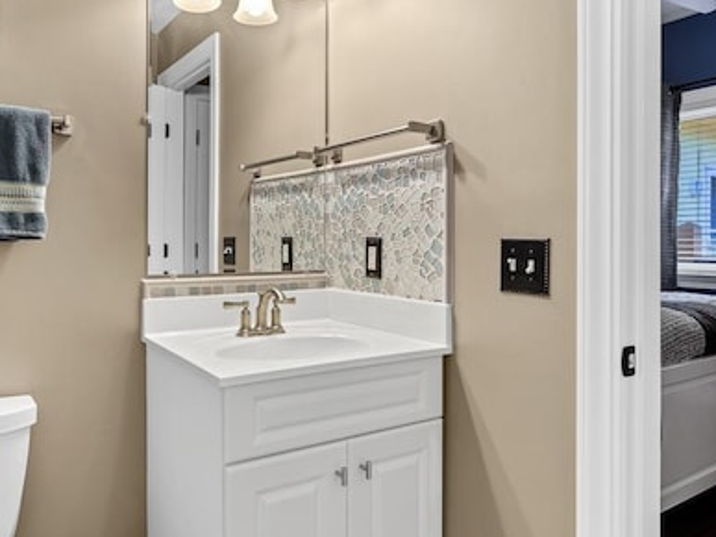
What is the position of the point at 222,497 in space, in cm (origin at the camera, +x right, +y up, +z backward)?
(-28, -46, -127)

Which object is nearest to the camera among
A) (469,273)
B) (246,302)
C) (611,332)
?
(611,332)

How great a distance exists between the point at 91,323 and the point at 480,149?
1113mm

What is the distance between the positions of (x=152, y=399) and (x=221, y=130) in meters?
0.82

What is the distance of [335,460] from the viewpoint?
4.63 ft

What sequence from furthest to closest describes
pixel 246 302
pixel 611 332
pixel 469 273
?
pixel 246 302
pixel 469 273
pixel 611 332

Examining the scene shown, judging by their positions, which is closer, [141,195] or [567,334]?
[567,334]

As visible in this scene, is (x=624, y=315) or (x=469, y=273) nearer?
(x=624, y=315)

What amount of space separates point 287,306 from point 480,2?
1022mm

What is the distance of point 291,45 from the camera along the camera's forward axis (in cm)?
204

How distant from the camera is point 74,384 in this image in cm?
166

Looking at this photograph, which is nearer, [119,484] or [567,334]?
[567,334]

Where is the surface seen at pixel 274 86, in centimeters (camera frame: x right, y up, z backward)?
(-27, 58, -201)

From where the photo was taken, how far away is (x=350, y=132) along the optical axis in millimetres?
1990

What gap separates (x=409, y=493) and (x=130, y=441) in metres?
0.80

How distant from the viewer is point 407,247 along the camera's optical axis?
1.74 m

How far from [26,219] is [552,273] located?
1.23 meters

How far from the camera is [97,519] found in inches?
66.8

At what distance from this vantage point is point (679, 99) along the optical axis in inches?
172

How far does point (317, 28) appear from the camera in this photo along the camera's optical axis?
81.4 inches

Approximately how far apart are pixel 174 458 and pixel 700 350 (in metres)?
1.99

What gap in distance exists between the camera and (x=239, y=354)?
1.70m

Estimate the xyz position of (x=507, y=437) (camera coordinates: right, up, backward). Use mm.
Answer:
(334, -383, -1476)
